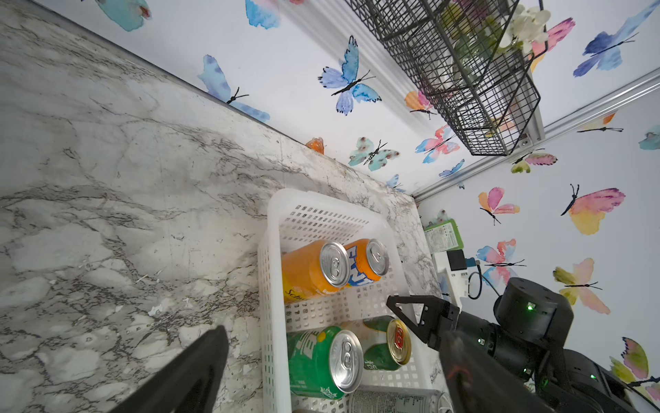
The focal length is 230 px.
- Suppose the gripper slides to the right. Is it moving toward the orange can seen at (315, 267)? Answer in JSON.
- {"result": false}
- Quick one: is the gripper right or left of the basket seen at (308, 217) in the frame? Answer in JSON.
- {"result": "right"}
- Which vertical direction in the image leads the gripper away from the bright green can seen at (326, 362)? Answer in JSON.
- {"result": "up"}
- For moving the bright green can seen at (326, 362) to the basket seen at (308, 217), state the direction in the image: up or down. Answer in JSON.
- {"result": "up"}
